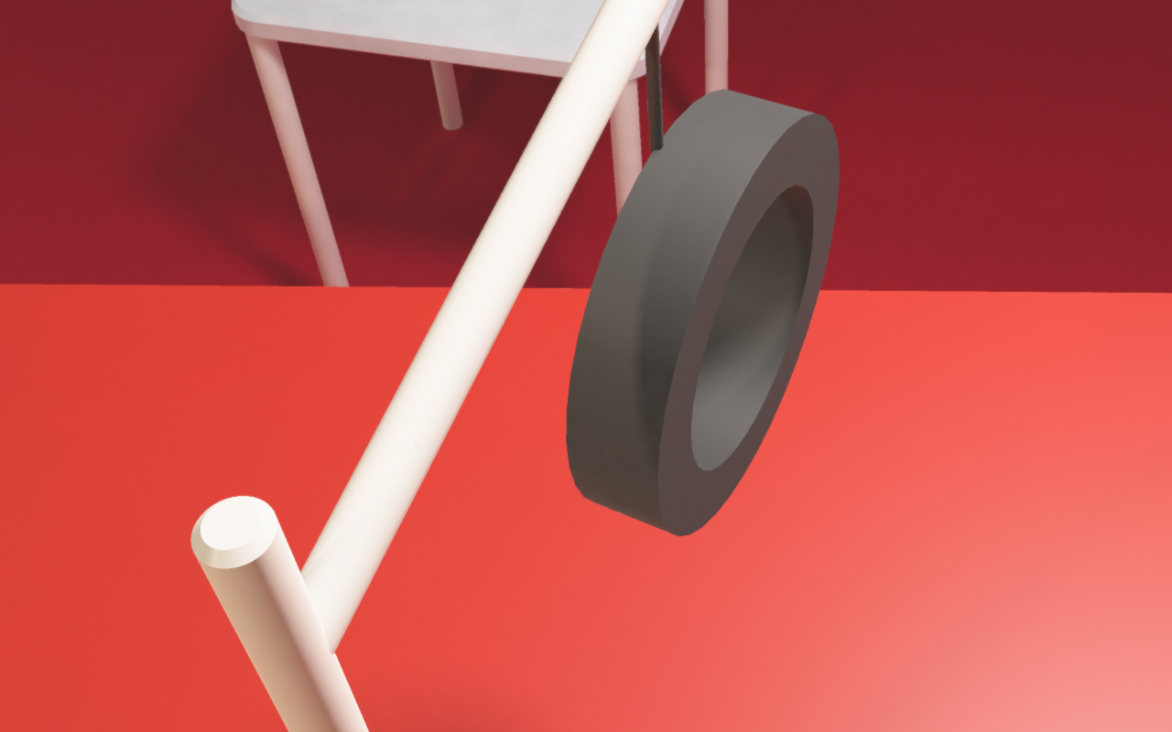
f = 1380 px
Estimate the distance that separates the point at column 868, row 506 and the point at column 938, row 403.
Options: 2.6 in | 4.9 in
2.6 in
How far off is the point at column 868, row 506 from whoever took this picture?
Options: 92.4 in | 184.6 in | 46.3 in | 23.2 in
23.2 in
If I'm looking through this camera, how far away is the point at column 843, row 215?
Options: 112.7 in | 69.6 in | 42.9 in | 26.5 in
69.6 in
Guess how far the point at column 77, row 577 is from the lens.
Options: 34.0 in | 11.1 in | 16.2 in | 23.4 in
23.4 in
